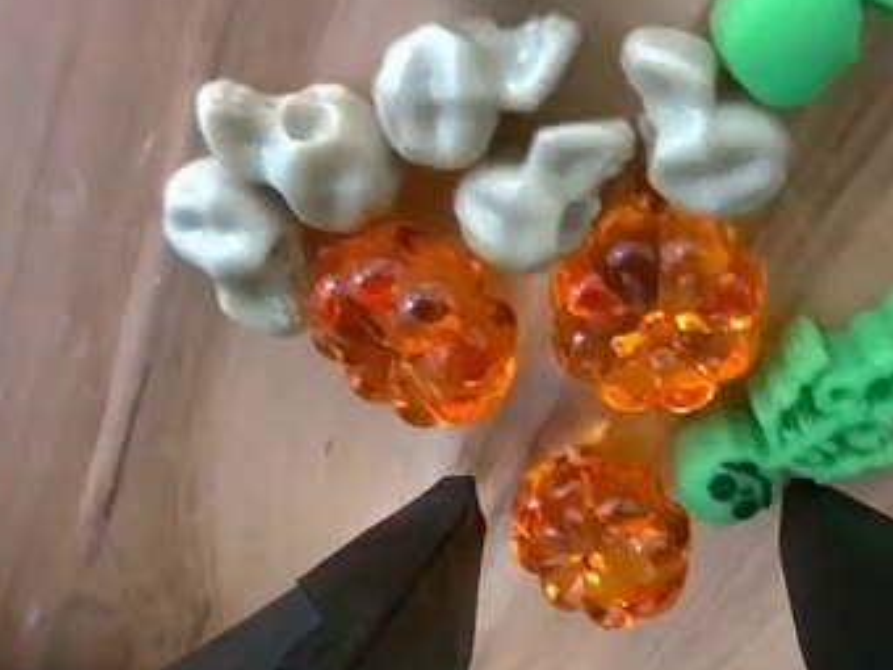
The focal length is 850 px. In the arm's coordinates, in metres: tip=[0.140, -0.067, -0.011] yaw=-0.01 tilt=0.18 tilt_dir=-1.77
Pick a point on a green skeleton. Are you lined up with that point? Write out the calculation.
Green skeleton: at (836, 395)
Going straight down, the gripper lands at: (643, 522)
Offset right in the image ≈ 0.021 m
Offset up in the image ≈ 0.022 m
Image right, in the arm's axes = (cos(yaw), sin(yaw)) = (cos(-0.01), sin(-0.01)) = (1.000, -0.010)
Image up, in the arm's axes = (-sin(yaw), cos(yaw)) = (0.010, 1.000)
Move = offset right * image right + offset up * image up = 0.021 * (1.000, -0.010) + 0.022 * (0.010, 1.000) = (0.021, 0.022) m
Target = tip + move = (0.140, -0.067) + (0.021, 0.022) = (0.161, -0.045) m
Length of the move = sqrt(0.021^2 + 0.022^2) = 0.030 m
Lined up (within 0.02 m)? 0.030 >= 0.02, so no
